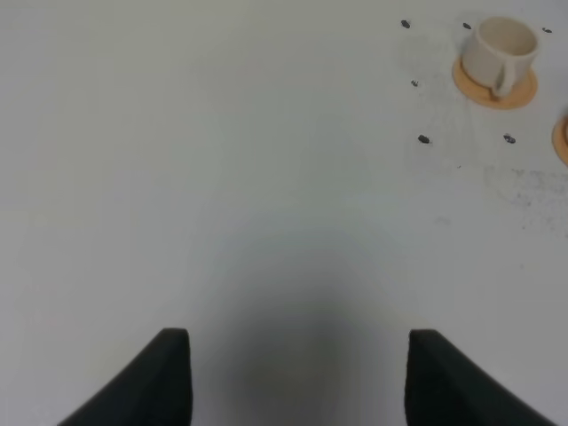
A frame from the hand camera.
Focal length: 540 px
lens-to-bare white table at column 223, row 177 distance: 0.425 m
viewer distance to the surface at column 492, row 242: 0.401 m
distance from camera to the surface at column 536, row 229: 0.410 m
